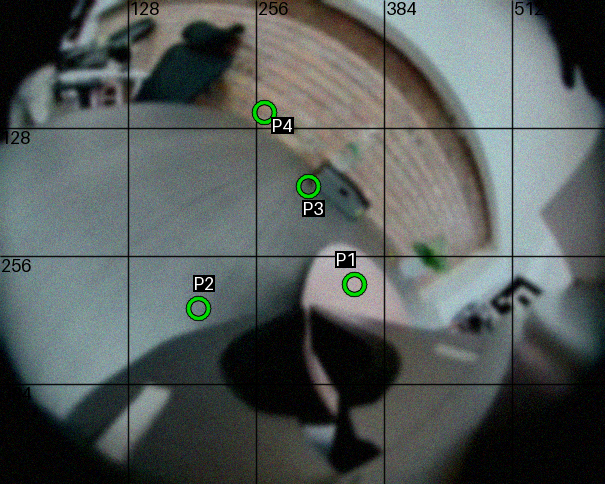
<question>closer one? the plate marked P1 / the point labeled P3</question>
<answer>The plate marked P1.</answer>
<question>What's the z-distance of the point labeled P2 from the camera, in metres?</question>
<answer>0.084 m.</answer>
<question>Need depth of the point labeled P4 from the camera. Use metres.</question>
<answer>0.490 m.</answer>
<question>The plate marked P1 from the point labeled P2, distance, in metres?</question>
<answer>0.207 m.</answer>
